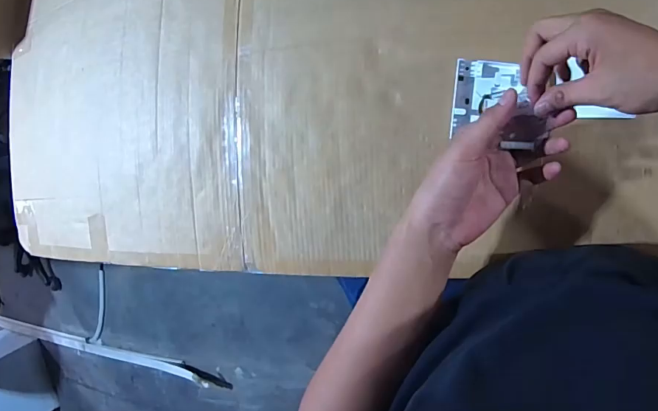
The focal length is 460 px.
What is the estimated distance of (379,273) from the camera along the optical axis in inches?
15.87

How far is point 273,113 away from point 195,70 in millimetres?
136

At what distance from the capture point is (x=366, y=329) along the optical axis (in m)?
0.400

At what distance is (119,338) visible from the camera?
169.1 cm

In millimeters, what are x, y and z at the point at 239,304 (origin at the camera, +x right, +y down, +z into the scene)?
(-305, 313, 1455)

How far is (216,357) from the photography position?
4.985ft

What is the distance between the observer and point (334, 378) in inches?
16.04

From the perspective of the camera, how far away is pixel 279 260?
1.830 feet

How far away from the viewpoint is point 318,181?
1.724 ft

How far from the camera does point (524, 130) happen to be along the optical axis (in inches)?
14.29

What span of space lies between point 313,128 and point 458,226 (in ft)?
0.719

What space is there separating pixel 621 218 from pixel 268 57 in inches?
17.46

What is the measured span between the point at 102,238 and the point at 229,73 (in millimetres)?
334

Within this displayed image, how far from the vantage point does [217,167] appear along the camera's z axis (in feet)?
1.872

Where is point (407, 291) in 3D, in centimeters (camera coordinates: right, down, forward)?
(6.7, 7.5, 38.8)

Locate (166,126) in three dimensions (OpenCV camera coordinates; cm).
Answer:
(-22.8, -10.6, 59.2)
